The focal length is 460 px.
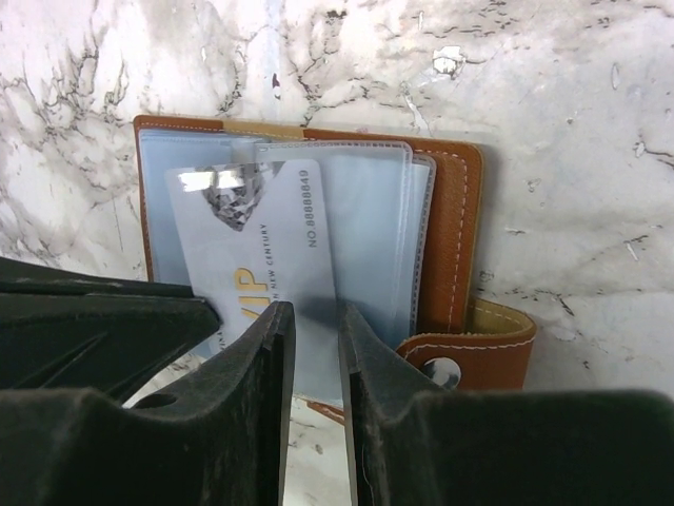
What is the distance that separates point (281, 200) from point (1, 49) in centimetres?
27.0

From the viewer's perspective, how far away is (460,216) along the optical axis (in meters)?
0.118

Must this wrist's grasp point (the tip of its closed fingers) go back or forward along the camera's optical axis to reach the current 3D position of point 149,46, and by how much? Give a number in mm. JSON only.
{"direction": "forward", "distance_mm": 42}

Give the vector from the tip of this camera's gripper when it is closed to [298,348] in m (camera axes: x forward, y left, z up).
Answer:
(0.011, 0.007, -0.014)

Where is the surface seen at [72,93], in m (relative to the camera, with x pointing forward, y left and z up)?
(0.242, 0.142, 0.086)

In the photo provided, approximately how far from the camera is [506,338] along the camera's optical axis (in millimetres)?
114

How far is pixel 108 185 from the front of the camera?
24.1 centimetres

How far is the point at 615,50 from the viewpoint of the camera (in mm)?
94

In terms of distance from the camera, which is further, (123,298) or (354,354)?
(123,298)

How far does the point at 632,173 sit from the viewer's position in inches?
3.82

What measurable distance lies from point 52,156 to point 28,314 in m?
0.183

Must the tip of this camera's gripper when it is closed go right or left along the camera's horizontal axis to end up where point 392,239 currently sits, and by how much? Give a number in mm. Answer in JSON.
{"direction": "right", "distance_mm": 22}

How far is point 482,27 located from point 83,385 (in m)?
0.162

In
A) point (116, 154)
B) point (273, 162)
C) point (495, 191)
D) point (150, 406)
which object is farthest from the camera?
point (116, 154)

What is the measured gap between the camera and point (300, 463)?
19.4cm

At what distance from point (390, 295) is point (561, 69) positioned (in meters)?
0.072

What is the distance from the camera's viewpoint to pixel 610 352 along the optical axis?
10.8cm

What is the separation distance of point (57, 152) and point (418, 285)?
248 millimetres

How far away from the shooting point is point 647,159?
3.74 inches

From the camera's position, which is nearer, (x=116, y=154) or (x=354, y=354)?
(x=354, y=354)

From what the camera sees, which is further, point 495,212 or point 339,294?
point 339,294

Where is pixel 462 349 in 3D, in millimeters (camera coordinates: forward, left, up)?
(116, -32, -24)

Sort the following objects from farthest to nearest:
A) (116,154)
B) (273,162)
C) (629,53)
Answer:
(116,154) > (273,162) > (629,53)

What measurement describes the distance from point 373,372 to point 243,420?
0.027 meters

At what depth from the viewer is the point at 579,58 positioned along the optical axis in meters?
0.098

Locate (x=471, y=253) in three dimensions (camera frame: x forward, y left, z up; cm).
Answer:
(11.9, -3.5, 0.0)

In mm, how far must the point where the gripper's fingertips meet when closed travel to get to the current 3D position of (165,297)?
57
